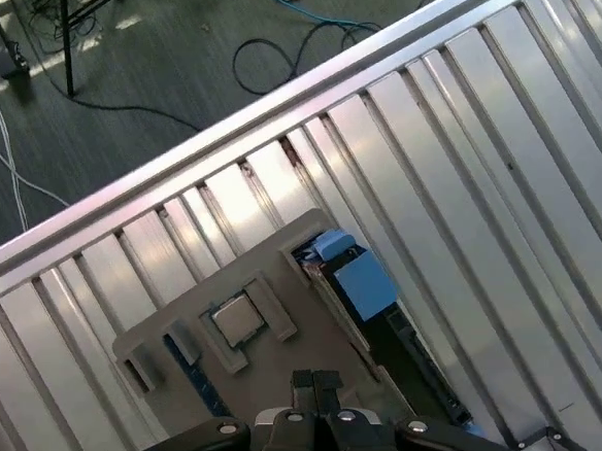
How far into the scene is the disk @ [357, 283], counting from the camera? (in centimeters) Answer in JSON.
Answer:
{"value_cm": 18.7}
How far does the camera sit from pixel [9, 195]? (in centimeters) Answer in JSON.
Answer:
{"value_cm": 115.6}
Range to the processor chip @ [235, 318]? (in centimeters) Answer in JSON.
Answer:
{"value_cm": 32.2}
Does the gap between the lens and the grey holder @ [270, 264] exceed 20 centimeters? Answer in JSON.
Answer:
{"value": true}
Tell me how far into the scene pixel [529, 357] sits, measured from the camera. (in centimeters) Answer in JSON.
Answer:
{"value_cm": 35.1}
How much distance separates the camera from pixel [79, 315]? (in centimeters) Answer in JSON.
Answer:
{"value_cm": 33.4}
